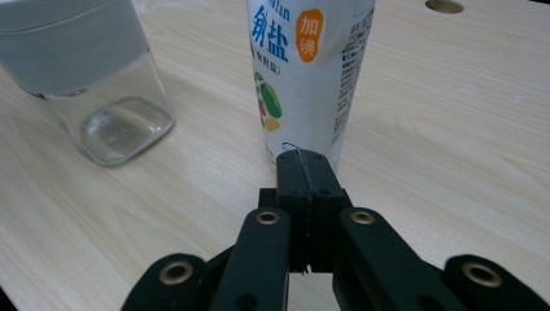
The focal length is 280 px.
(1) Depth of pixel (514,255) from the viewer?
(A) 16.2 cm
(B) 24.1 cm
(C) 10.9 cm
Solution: (A)
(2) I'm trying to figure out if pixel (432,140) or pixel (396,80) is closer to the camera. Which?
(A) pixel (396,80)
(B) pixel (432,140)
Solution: (B)
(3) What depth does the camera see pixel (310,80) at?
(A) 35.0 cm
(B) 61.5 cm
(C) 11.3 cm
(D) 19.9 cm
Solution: (C)
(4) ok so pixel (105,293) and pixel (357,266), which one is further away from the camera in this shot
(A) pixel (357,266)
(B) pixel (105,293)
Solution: (B)
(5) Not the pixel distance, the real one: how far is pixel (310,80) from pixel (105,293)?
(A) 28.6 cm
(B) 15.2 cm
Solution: (B)
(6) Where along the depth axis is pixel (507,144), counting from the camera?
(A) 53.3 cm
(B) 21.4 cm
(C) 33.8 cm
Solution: (B)
